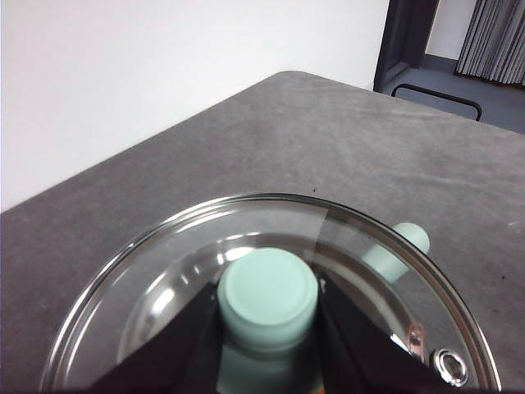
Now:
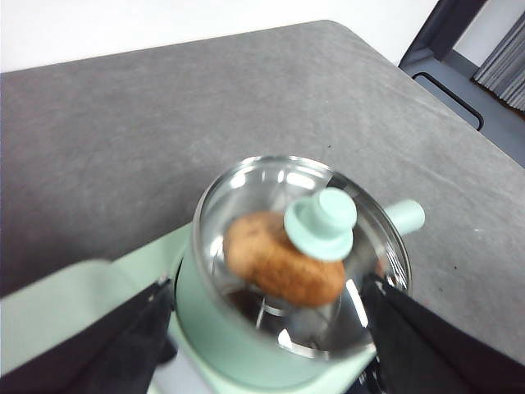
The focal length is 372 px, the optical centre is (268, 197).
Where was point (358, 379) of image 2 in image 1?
out of view
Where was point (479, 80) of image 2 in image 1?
[463, 71]
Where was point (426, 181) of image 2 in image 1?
[433, 190]
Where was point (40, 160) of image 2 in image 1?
[2, 315]
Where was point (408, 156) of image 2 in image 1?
[403, 171]
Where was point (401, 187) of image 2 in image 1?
[407, 206]
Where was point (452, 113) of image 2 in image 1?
[437, 111]
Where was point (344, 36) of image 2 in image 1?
[302, 80]
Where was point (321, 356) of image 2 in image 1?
out of view
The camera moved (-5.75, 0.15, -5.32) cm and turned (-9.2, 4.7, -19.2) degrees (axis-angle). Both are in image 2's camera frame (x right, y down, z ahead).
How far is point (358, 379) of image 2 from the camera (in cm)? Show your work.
Match in image 1: out of view, so can't triangulate
Depth ≈ 30.1 cm
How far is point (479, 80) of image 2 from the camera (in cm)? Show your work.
Match in image 1: (463, 71)
Lens distortion: small
With the camera's turn undone = (463, 71) rotated by (9.2, -4.7, 19.2) degrees = (475, 78)
Parallax in x = 475 - 479 = -4 px, too small to triangulate
Depth ≈ 296.7 cm
